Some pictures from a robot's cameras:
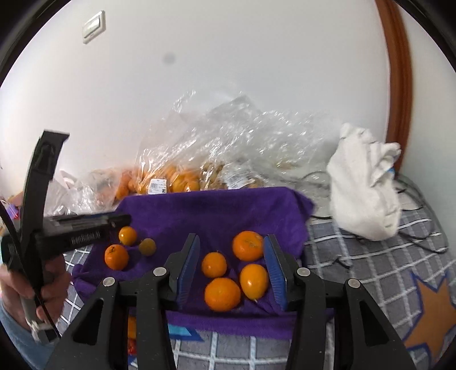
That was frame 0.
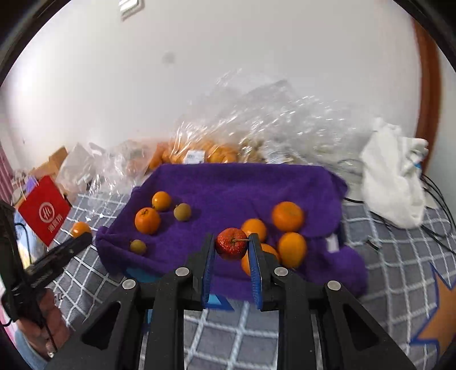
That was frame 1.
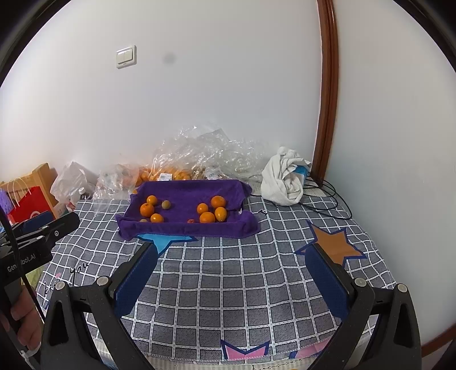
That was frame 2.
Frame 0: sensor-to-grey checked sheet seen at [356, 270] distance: 168 millimetres
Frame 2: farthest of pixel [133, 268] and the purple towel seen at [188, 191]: the purple towel seen at [188, 191]
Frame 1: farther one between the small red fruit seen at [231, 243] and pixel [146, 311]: the small red fruit seen at [231, 243]
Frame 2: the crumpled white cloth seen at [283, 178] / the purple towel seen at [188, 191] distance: 311 millimetres
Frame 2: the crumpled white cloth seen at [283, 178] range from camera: 533 millimetres
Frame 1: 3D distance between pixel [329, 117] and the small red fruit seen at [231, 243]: 335 millimetres
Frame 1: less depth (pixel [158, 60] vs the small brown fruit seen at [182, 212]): the small brown fruit seen at [182, 212]
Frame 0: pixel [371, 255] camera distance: 181 millimetres
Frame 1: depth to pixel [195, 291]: 69 millimetres
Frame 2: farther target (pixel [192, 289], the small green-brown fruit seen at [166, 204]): the small green-brown fruit seen at [166, 204]
